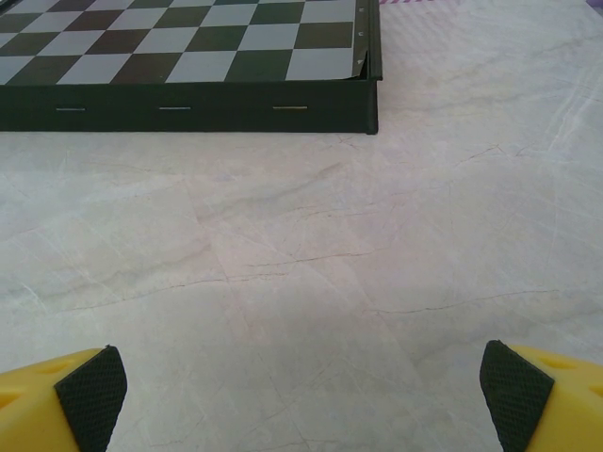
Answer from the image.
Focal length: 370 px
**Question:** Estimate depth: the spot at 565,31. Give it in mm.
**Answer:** 316 millimetres.

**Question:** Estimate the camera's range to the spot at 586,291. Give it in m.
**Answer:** 0.170 metres.

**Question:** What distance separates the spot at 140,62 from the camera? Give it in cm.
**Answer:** 25.9 centimetres.

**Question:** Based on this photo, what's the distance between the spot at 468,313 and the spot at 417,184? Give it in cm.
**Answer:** 8.4 centimetres.

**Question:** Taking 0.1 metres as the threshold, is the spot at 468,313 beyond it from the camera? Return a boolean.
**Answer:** True

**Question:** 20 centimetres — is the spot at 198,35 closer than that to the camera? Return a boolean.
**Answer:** False

